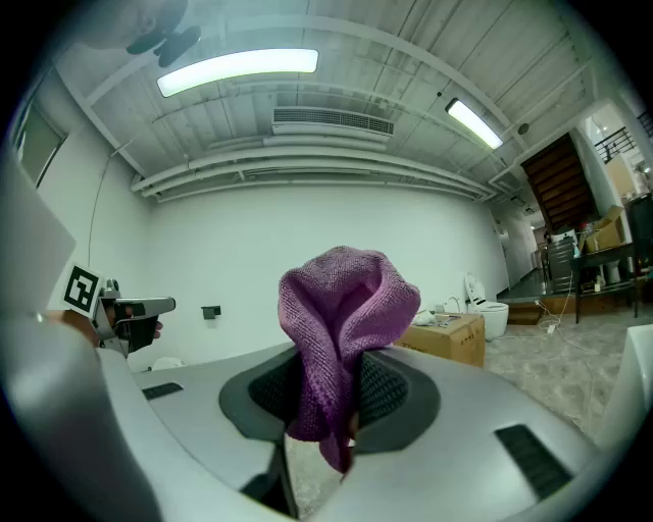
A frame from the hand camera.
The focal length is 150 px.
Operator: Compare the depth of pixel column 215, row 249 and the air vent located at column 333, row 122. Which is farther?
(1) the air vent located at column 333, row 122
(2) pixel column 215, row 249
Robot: (2) pixel column 215, row 249
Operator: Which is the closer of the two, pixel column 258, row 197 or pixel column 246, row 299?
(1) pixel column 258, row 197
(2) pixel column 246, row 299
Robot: (2) pixel column 246, row 299
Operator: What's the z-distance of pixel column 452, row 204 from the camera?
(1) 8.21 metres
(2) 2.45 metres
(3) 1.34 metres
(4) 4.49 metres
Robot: (2) 2.45 metres
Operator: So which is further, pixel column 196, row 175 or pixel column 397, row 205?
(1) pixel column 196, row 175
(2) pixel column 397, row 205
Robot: (2) pixel column 397, row 205
